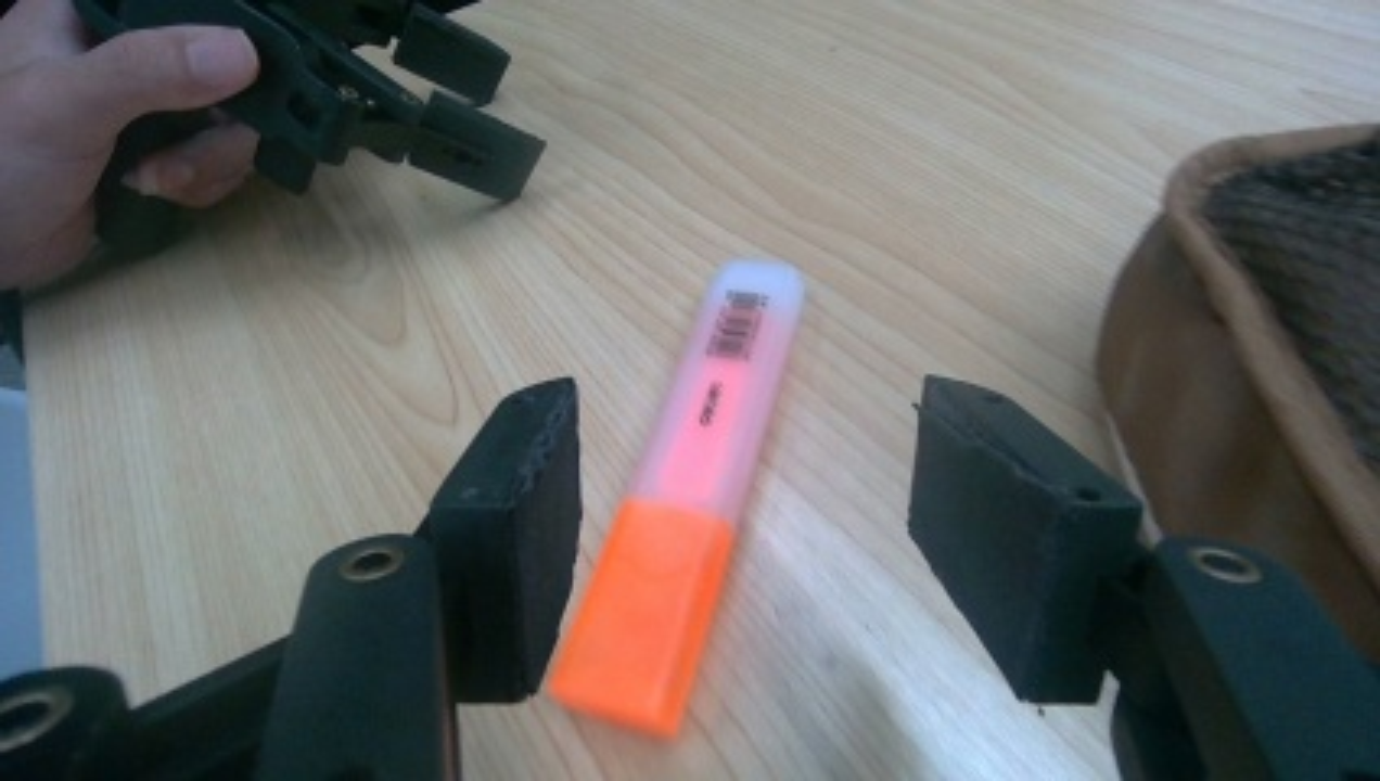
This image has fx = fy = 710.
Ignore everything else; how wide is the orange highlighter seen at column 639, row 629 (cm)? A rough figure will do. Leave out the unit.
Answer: 2
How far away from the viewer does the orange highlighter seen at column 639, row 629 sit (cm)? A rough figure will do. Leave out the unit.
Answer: 13
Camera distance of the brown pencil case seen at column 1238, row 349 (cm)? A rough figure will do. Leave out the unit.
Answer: 12
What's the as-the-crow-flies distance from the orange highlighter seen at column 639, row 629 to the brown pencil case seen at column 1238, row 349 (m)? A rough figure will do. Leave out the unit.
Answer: 0.12
